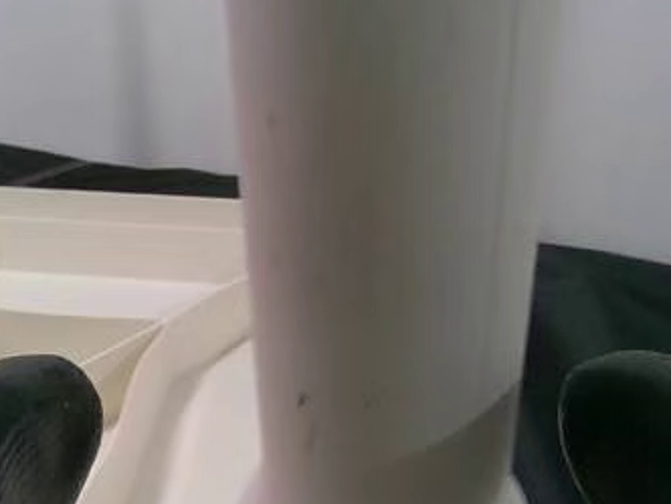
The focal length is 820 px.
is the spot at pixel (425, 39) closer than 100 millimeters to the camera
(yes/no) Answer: Yes.
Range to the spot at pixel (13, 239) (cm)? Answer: 51.8 centimeters.
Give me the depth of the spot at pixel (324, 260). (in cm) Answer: 7.8 centimeters.
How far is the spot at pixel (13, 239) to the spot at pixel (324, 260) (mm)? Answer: 487 millimeters.
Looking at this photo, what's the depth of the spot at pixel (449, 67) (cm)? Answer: 7.0 centimeters.
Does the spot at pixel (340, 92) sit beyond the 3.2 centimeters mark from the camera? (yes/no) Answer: Yes.
